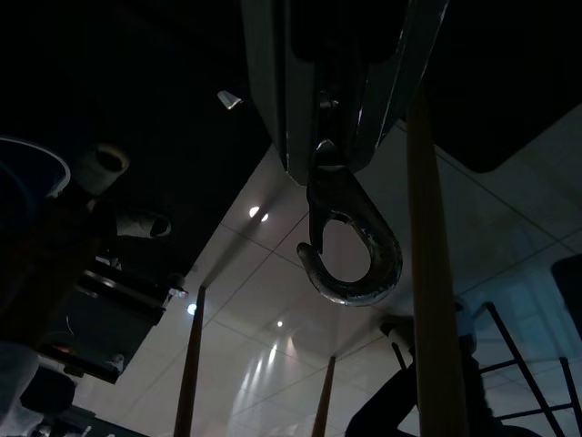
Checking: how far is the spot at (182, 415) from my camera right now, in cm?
It's roughly 103.4 cm from the lens.
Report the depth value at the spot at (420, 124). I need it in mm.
It's 615 mm away.
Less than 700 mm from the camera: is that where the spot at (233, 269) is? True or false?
False
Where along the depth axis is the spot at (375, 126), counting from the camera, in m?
Maybe 0.076 m.
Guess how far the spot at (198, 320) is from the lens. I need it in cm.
132.6 cm.
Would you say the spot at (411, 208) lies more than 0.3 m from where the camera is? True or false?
True
